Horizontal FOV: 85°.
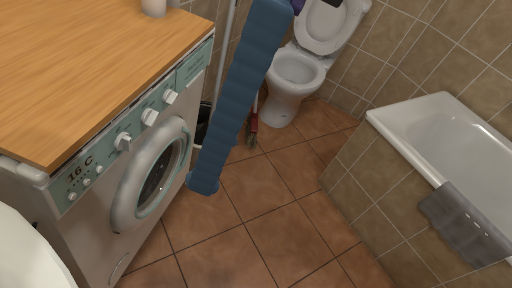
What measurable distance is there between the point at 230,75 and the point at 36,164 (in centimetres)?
31.3

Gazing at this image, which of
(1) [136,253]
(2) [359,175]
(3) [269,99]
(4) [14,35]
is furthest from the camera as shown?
(3) [269,99]

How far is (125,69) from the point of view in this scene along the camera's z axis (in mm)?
549

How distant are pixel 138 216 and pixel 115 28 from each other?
491 millimetres

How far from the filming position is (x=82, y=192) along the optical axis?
19.72 inches

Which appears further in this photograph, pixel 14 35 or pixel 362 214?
pixel 362 214

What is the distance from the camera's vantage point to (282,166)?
1.660 m

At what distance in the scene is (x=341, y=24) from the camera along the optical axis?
1.641 meters

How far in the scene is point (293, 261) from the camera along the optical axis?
129.6cm

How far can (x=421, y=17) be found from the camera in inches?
64.27

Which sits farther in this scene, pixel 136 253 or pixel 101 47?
pixel 136 253

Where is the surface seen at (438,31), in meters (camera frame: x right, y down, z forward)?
(1.043, -0.643, 1.603)

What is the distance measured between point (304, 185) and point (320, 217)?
0.203m

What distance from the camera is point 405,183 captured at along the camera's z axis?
3.898 feet

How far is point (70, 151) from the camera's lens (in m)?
0.413

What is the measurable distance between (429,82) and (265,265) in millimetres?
1437

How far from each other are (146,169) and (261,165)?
96.8 cm

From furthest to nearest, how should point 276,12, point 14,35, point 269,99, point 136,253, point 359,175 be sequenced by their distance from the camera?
point 269,99 → point 359,175 → point 136,253 → point 14,35 → point 276,12

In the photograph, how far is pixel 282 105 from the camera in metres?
1.734

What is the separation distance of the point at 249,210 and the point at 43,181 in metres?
1.085

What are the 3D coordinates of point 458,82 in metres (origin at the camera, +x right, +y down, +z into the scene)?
(1.139, -0.346, 1.577)

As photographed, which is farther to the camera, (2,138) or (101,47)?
(101,47)

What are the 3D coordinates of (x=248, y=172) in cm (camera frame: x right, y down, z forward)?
(-4.2, 15.9, 156.3)
